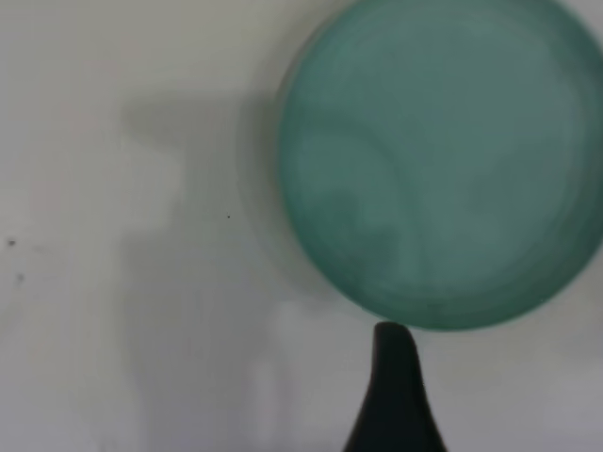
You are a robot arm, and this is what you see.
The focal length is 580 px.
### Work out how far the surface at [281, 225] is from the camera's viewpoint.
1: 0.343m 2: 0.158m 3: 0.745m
1

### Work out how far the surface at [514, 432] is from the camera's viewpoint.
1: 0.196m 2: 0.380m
2

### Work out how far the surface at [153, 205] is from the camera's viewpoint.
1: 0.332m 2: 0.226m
1

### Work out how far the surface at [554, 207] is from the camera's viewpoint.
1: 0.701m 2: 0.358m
2

